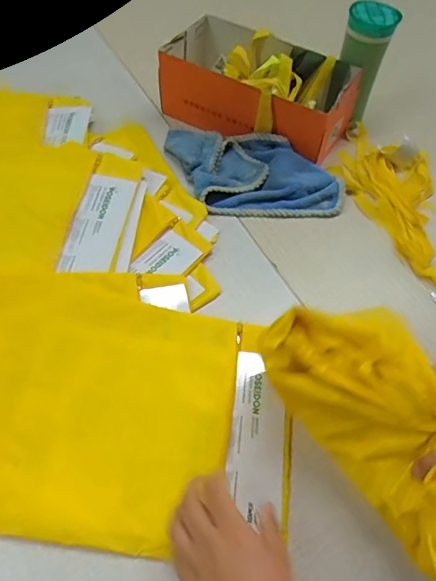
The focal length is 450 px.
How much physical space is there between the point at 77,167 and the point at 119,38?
999mm

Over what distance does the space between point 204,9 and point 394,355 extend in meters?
1.329

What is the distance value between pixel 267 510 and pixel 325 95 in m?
0.650

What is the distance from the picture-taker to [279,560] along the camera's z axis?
1.180ft

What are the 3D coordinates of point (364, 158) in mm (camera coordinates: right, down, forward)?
(247, -223, 757)

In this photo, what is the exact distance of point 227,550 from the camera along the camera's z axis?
35.0 cm

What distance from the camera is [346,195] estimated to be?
2.303 feet

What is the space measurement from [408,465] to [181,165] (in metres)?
0.541

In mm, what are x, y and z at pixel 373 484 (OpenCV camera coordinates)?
(139, 174, 402)

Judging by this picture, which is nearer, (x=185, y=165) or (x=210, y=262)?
(x=210, y=262)

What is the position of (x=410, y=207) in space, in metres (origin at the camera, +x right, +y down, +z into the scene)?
(0.294, -0.127, 0.687)

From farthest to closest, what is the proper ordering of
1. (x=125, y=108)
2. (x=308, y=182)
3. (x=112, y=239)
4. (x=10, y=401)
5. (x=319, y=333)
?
(x=125, y=108) → (x=308, y=182) → (x=112, y=239) → (x=10, y=401) → (x=319, y=333)

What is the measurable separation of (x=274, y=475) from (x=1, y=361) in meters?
0.327

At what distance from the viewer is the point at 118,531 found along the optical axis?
43.5cm

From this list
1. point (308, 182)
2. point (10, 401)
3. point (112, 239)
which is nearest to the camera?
point (10, 401)

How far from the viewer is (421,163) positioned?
0.747 metres

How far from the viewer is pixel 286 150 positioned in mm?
696

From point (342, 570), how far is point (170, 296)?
35.0cm

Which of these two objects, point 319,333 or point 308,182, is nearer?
point 319,333

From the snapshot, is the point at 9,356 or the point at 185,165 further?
the point at 185,165

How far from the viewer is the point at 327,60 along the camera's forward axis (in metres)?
0.725

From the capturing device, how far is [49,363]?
505 mm

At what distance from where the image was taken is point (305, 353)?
39.8 cm
